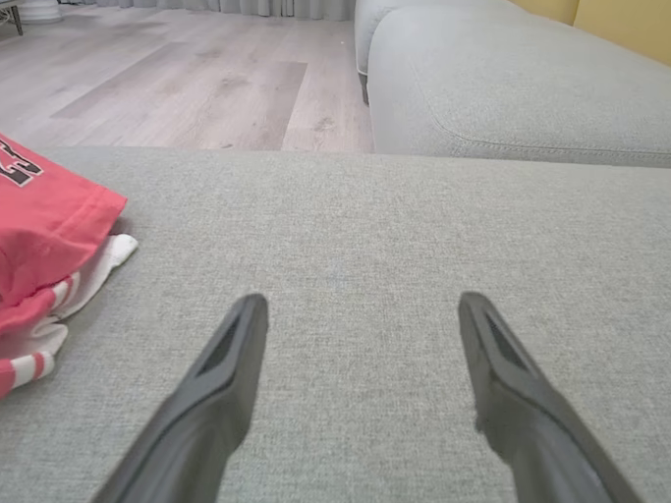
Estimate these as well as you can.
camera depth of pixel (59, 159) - 36.6cm
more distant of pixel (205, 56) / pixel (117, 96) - pixel (205, 56)
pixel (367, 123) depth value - 159.0cm
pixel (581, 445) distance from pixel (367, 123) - 159.0cm
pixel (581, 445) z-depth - 6.5cm
